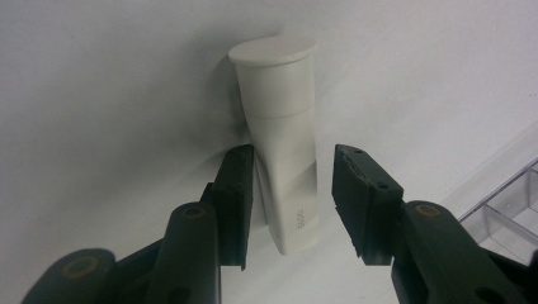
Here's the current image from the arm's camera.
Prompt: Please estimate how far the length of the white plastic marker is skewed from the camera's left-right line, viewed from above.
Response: About 81°.

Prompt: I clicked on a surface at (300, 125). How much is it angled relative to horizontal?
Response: About 3°.

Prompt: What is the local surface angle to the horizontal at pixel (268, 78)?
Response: About 30°.

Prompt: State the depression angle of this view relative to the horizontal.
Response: About 56°.

